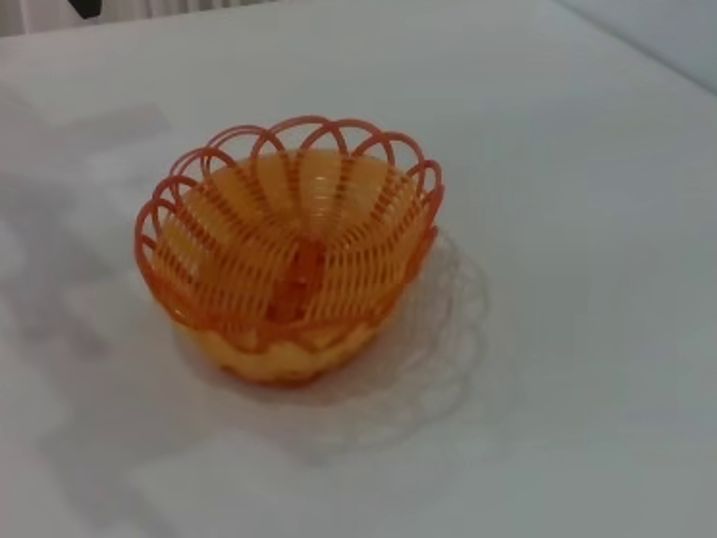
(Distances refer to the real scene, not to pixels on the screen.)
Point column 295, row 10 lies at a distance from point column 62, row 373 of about 0.44 m.
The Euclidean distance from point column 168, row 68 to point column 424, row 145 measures 0.20 m.
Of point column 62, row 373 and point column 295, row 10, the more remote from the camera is point column 295, row 10.
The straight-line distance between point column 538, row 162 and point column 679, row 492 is 0.26 m.
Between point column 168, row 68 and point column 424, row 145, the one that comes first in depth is point column 424, row 145.
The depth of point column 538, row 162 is 0.62 m.
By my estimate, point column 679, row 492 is 0.40 m from the camera.
